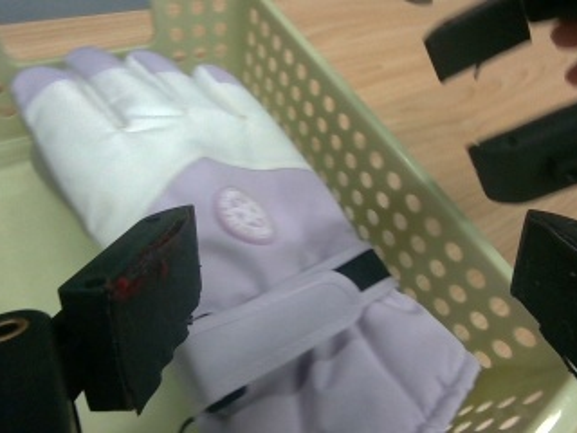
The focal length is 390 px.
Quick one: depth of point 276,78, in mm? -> 255 mm.
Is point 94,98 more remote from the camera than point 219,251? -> Yes.
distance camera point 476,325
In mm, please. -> 175 mm.
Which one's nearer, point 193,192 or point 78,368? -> Point 78,368.
